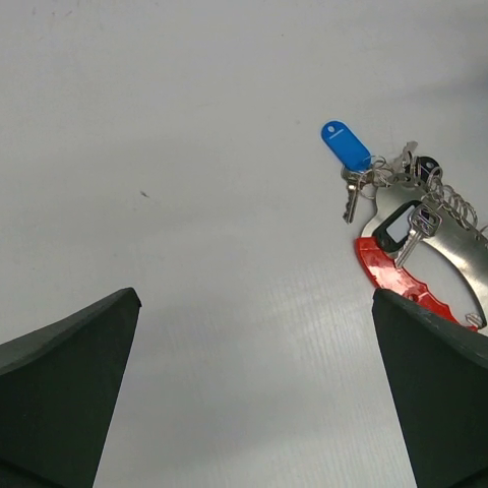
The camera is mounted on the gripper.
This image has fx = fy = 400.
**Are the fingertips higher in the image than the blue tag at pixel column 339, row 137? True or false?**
False.

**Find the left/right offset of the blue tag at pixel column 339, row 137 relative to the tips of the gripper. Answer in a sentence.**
The left/right displacement of the blue tag at pixel column 339, row 137 relative to the tool tip is 0.065 metres to the right.

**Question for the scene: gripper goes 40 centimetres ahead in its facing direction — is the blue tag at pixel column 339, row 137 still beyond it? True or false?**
False.

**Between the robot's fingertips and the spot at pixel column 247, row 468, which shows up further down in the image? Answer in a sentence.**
The spot at pixel column 247, row 468 is further down in the image.

